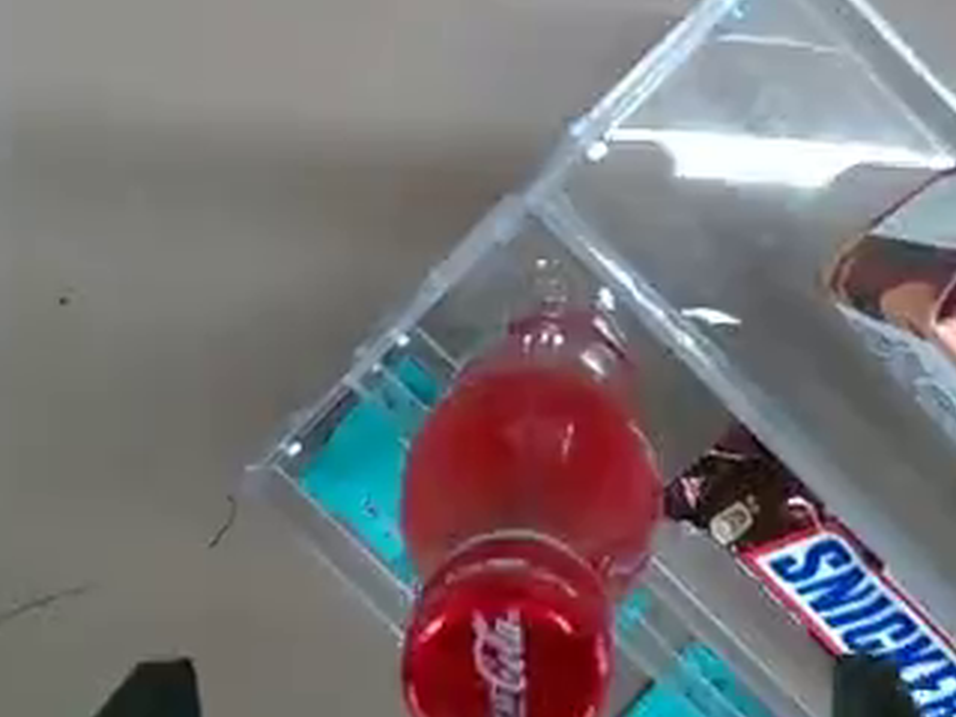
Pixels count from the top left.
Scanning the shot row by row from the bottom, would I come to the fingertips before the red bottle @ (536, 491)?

Yes.

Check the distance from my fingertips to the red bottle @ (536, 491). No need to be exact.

The gap is 0.04 meters.

